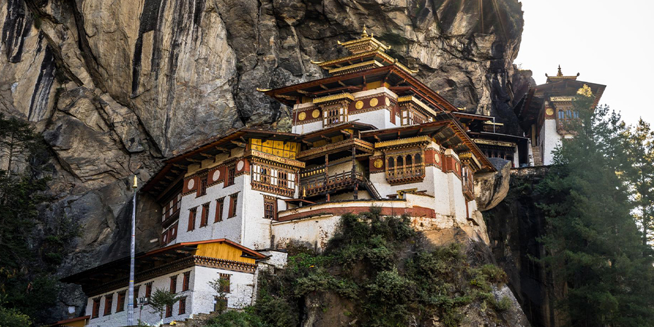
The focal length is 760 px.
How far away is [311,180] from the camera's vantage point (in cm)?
5144

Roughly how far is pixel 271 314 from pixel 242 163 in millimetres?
12696

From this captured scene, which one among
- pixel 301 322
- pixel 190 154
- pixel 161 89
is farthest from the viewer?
pixel 161 89

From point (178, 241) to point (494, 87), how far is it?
35.6m

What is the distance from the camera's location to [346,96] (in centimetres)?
5584

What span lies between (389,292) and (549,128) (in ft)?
111

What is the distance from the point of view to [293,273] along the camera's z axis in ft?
138

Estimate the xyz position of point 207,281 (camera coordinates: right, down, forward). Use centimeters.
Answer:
(-617, 610, 3931)

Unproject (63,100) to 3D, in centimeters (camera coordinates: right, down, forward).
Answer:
(-2115, -507, 6112)

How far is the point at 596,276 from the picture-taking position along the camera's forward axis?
45125 mm

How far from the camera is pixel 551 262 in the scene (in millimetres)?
46969

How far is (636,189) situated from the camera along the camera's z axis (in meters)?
46.2

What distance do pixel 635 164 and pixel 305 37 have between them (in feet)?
109

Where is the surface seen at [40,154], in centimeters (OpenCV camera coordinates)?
(-2198, -73, 5831)

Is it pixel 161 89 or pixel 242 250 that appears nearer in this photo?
pixel 242 250

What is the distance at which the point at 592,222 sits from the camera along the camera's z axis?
4581 cm

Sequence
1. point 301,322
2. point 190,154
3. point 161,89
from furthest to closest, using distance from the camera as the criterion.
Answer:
1. point 161,89
2. point 190,154
3. point 301,322

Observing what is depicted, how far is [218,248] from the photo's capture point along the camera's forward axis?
133 feet

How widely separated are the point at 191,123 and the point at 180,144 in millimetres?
1994

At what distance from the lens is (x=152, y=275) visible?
4159 cm

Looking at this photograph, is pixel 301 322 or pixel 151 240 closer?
pixel 301 322

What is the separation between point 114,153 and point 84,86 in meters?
6.38

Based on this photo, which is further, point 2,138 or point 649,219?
point 2,138
